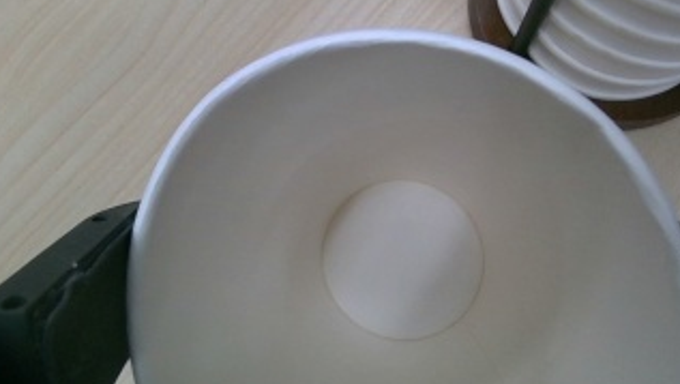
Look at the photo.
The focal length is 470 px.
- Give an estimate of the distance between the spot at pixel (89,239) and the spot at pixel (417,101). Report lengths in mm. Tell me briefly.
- Best guess: 58 mm.
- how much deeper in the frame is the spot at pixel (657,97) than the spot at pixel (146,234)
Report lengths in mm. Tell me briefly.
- Roughly 103 mm farther from the camera.
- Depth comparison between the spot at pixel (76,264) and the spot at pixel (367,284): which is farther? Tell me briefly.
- The spot at pixel (367,284) is deeper.
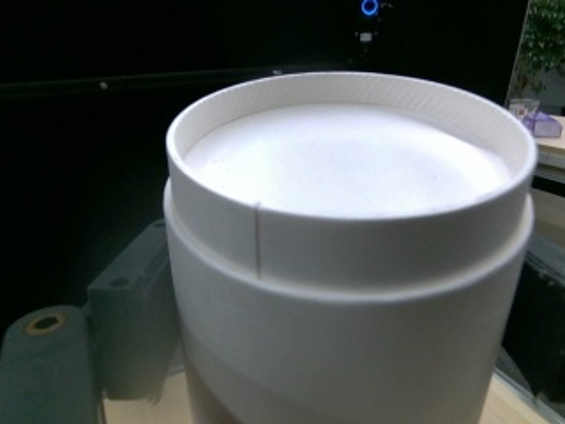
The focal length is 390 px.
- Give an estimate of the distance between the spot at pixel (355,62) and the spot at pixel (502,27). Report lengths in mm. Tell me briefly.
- Best guess: 482 mm.
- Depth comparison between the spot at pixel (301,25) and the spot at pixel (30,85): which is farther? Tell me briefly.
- The spot at pixel (301,25) is deeper.
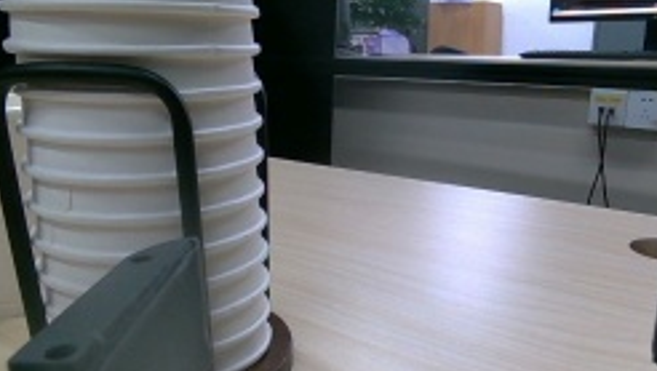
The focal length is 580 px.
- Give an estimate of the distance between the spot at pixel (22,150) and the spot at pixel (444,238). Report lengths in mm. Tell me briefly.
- Best guess: 278 mm.
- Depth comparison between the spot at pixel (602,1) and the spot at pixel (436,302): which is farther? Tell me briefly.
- The spot at pixel (602,1) is deeper.
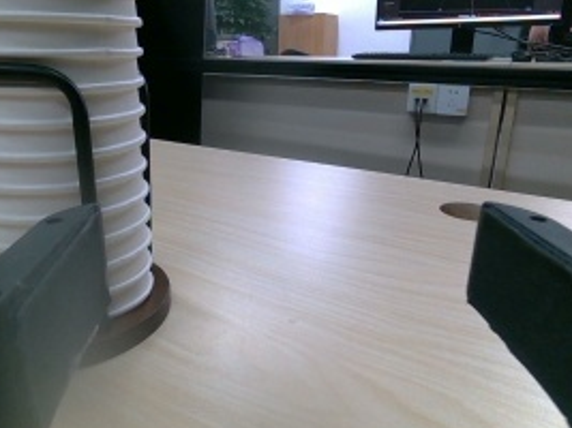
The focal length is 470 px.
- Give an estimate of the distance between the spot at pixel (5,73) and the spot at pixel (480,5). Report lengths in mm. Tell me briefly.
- Best guess: 1749 mm.
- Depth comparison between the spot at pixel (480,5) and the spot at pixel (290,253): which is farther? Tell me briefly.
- The spot at pixel (480,5) is deeper.
